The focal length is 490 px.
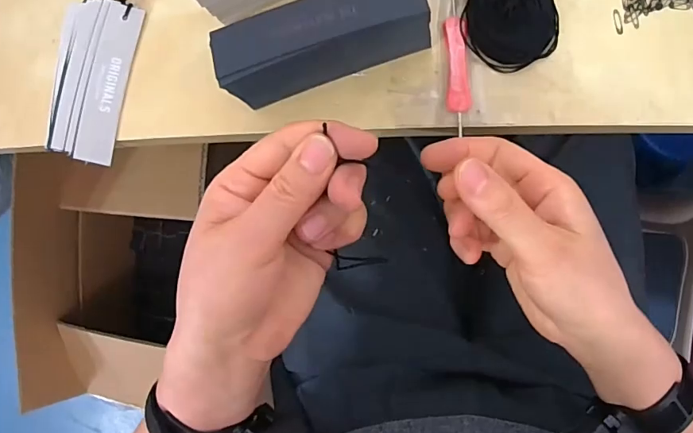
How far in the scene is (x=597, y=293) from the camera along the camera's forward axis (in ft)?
0.70

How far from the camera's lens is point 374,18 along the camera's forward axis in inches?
9.61

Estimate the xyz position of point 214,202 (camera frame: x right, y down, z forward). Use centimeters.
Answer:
(-6.2, -0.6, 22.3)

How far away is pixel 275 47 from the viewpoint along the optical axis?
253 mm

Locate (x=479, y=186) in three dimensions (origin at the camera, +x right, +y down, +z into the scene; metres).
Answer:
(0.063, -0.014, 0.227)

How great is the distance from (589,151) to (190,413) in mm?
425

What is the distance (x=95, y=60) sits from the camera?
0.33 meters

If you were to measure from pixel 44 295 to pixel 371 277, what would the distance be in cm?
58.4

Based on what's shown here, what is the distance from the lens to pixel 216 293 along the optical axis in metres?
0.21

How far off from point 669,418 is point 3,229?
106.2 cm

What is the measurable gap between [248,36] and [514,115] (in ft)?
0.56

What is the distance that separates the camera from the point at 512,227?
0.726 feet

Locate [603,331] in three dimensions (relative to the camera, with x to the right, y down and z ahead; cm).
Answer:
(12.9, 6.2, 22.1)

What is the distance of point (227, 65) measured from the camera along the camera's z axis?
0.26 metres

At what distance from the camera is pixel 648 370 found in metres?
0.23

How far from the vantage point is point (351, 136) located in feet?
0.67
